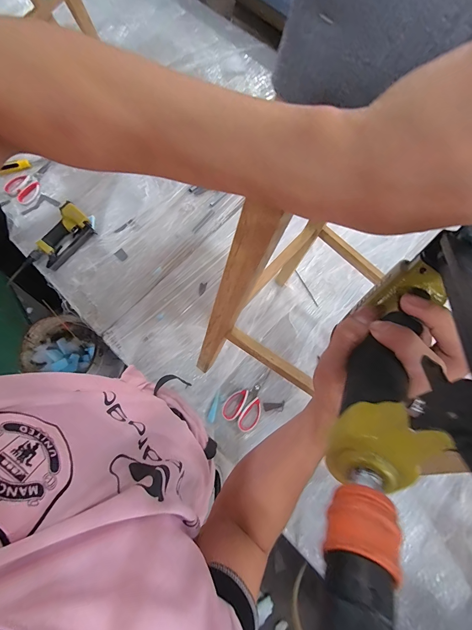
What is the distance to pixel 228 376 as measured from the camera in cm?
82.3

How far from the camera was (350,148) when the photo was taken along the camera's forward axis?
0.483 ft

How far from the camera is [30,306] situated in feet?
4.960

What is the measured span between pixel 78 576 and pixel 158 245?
2.815 ft

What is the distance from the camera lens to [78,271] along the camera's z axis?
90.7cm

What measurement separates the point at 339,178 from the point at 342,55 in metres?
0.076

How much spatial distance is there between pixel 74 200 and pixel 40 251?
0.194 m

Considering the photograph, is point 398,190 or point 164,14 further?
point 164,14

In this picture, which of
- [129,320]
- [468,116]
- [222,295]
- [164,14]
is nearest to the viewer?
[468,116]

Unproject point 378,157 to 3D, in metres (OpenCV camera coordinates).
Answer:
(0.069, -0.077, 0.145)

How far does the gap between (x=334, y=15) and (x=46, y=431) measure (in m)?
0.313

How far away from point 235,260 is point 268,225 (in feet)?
0.260

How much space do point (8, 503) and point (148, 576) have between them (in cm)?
11.3

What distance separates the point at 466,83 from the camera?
0.129 metres

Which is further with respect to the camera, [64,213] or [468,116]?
[64,213]

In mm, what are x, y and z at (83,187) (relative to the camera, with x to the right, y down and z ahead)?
(-504, -422, 986)

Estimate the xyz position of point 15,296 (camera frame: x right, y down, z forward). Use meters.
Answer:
(-1.157, -0.097, 1.559)

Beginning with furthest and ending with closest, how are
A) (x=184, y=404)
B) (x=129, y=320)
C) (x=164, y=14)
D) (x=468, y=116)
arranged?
1. (x=164, y=14)
2. (x=129, y=320)
3. (x=184, y=404)
4. (x=468, y=116)

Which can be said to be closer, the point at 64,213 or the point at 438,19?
the point at 438,19

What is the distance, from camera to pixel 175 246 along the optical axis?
93.2 cm

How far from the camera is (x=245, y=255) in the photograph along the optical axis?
343 millimetres

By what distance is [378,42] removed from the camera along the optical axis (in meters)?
0.154

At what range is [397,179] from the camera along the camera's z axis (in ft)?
0.483
